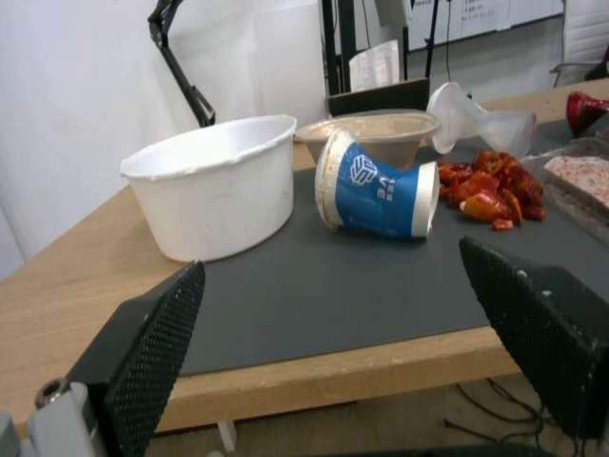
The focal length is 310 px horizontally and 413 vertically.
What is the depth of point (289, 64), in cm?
72.9
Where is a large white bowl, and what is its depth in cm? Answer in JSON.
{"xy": [212, 186], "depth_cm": 32.1}
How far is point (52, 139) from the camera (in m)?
0.835
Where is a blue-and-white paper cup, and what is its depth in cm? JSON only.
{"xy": [362, 194], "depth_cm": 31.4}
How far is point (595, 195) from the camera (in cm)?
30.1
